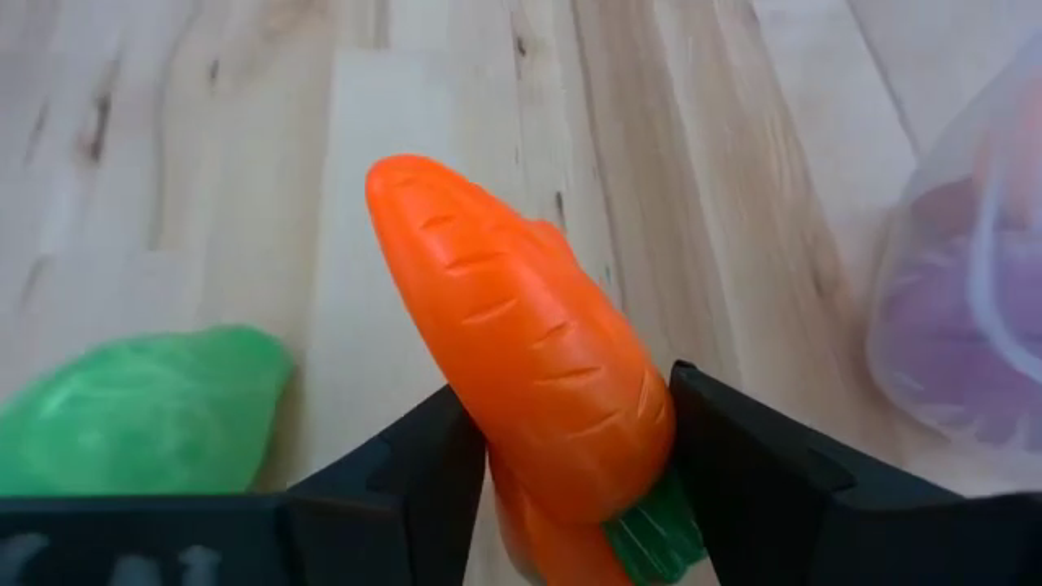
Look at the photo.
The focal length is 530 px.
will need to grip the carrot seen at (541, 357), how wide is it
approximately 2.8cm
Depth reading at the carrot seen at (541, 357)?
approximately 8.0cm
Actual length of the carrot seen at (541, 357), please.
approximately 6.6cm
